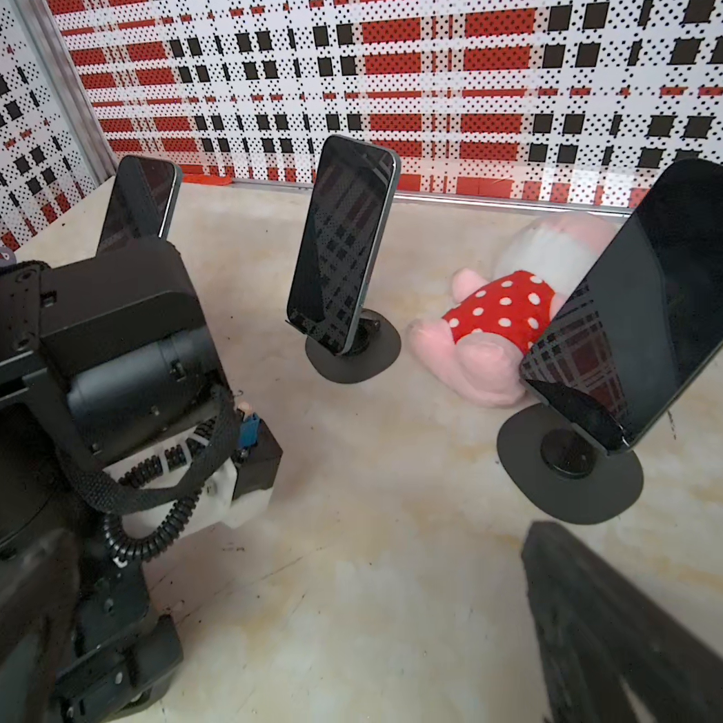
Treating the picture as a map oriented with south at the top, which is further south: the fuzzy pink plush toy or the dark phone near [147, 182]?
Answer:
the dark phone
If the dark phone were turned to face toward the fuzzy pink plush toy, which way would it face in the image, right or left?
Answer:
right
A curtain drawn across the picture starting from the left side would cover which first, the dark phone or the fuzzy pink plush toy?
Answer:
the dark phone
